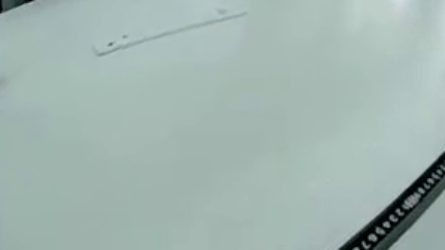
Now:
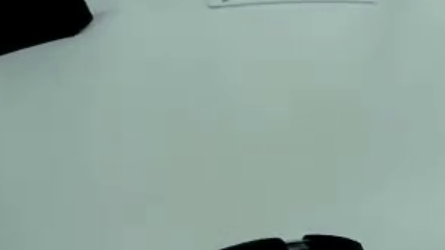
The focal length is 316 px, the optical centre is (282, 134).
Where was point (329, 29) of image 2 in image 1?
[211, 55]
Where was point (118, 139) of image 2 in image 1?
[75, 212]
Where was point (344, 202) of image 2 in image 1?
[266, 214]
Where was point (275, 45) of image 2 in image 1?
[169, 85]
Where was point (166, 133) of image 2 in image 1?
[112, 196]
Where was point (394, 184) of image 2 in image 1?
[299, 189]
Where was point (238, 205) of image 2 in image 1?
[192, 239]
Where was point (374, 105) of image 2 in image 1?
[266, 125]
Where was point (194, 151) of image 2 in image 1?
[141, 206]
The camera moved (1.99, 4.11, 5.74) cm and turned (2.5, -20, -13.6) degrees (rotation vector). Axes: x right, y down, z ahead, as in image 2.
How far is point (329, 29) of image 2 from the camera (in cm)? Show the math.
Match in image 1: (211, 55)
Lens distortion: too large to triangulate
Depth by eye ≈ 41.3 cm
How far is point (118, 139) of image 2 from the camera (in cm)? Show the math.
Match in image 1: (75, 212)
Lens distortion: too large to triangulate
Depth by eye ≈ 22.3 cm
